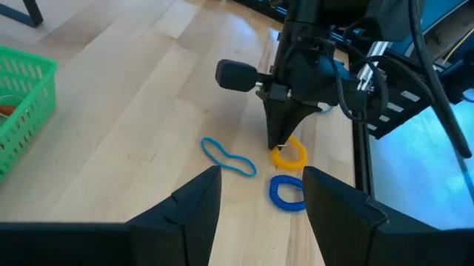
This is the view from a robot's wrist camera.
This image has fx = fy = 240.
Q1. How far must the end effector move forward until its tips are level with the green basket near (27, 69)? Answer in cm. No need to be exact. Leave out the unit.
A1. 15

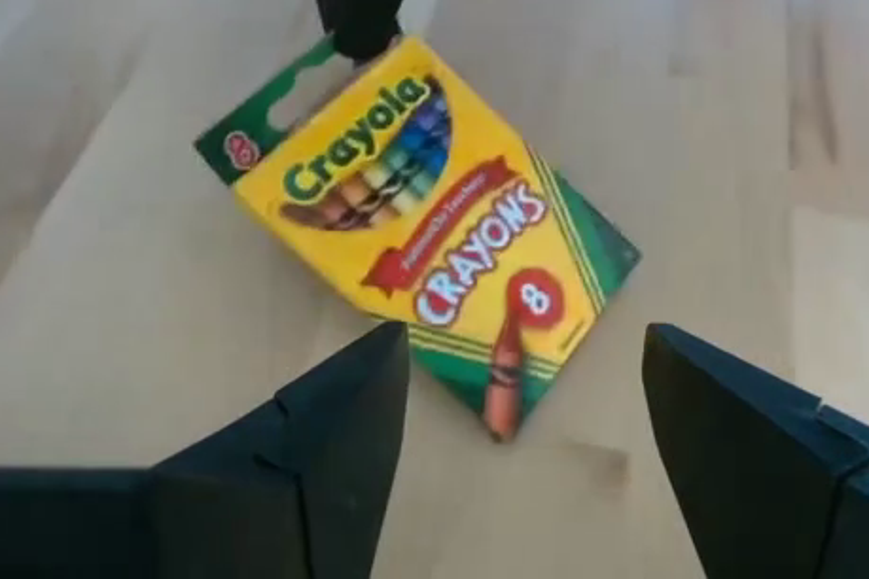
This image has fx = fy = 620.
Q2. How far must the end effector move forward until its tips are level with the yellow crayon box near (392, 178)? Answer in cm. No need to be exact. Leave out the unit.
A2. 7

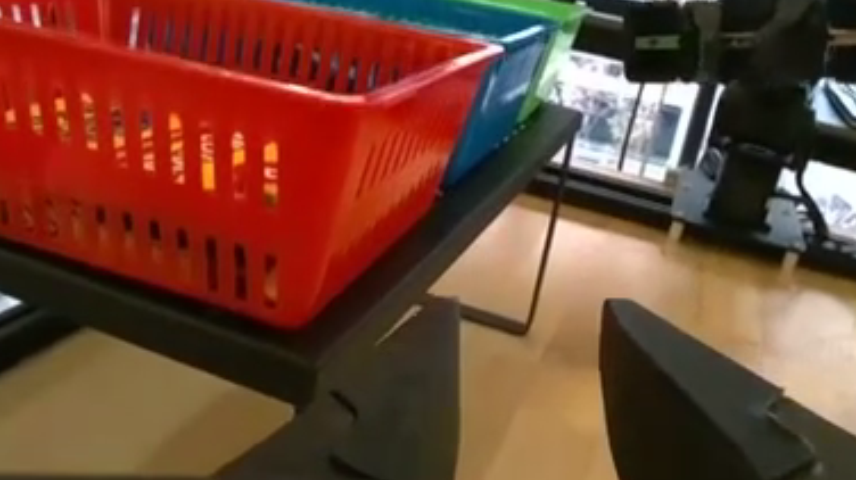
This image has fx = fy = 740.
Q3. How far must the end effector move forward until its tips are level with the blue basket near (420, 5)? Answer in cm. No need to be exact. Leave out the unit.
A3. 27

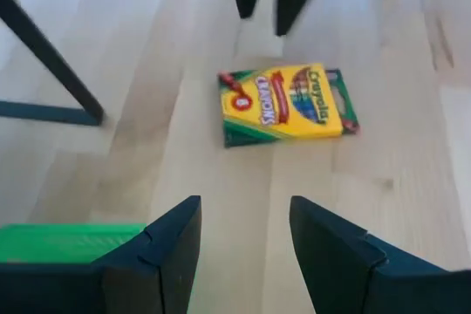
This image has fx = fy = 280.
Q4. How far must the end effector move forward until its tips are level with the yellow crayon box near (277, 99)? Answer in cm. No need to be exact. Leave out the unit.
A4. 15

